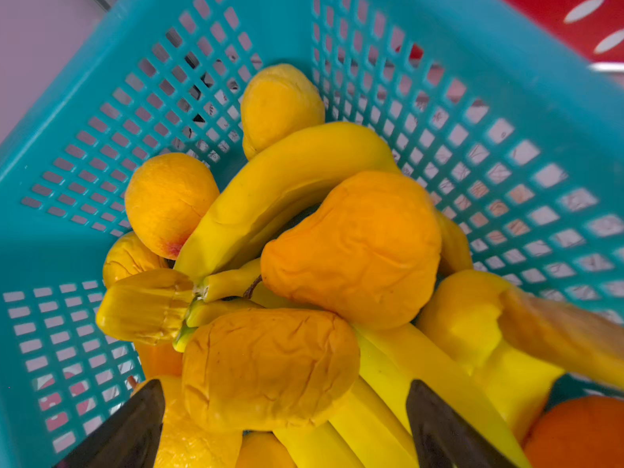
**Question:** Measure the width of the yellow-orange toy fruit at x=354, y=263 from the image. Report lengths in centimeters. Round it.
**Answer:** 6 cm wide.

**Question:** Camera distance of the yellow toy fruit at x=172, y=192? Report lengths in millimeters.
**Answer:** I'd estimate 163 mm.

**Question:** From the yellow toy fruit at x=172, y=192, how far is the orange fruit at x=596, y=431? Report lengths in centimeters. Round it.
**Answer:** About 22 cm.

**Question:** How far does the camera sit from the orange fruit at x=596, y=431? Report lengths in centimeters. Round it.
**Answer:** Approximately 10 cm.

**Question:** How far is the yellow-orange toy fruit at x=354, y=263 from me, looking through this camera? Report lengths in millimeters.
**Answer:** I'd say 106 mm.

